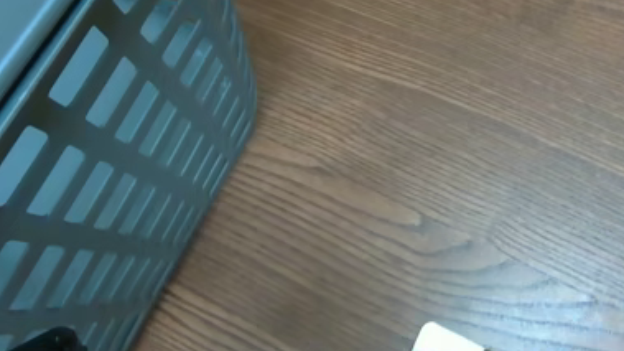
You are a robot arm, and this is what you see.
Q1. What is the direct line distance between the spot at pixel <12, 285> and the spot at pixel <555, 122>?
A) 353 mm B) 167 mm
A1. A) 353 mm

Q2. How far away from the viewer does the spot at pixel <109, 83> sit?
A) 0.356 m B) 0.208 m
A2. B) 0.208 m

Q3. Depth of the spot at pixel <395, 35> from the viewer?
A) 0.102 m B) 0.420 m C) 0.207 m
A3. B) 0.420 m

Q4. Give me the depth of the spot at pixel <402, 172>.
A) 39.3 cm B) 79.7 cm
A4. A) 39.3 cm

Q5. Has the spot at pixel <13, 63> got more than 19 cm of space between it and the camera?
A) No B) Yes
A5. A) No

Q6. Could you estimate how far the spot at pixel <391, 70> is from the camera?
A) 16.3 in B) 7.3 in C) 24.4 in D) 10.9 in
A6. A) 16.3 in

